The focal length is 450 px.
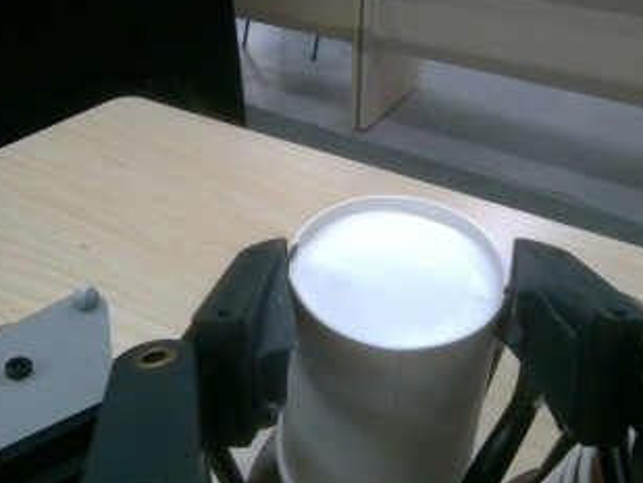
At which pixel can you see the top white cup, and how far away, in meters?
(392, 277), 0.097 meters

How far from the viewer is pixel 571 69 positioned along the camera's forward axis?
1.25m

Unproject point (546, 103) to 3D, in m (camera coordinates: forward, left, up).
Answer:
(1.917, -0.993, 0.612)

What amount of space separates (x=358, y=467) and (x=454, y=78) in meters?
2.25

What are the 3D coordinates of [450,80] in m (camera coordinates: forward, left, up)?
(2.094, -0.612, 0.763)

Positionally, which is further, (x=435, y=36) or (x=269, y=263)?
(x=435, y=36)

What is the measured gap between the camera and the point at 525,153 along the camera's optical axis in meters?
1.62

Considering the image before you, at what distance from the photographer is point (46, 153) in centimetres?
45.0

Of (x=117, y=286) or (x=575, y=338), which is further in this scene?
(x=117, y=286)

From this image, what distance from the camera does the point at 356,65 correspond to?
5.268 feet

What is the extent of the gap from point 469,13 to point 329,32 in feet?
1.66

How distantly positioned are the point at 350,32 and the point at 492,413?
61.38 inches

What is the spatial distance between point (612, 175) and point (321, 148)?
103.7 centimetres

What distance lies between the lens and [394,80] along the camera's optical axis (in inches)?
70.16

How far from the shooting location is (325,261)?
0.10 metres

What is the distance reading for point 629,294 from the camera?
295 mm

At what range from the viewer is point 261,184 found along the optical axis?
1.325 feet
